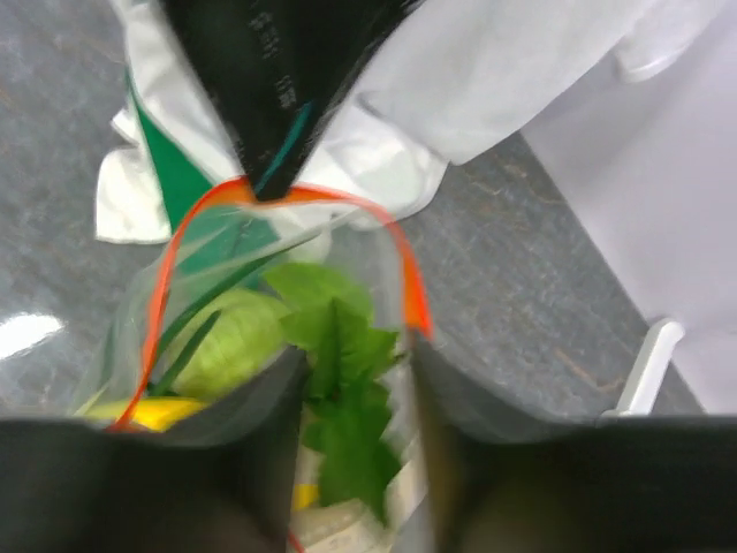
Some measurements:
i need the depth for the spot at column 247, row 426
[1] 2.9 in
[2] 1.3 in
1
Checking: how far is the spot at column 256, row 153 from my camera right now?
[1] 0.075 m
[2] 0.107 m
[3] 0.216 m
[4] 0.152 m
4
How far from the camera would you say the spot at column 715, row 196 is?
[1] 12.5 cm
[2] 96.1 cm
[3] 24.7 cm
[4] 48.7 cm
4
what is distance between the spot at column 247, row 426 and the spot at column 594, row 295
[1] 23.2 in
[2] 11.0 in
1
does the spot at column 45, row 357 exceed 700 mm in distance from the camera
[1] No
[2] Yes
1
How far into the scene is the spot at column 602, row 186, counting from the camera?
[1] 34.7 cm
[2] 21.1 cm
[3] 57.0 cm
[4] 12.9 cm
3
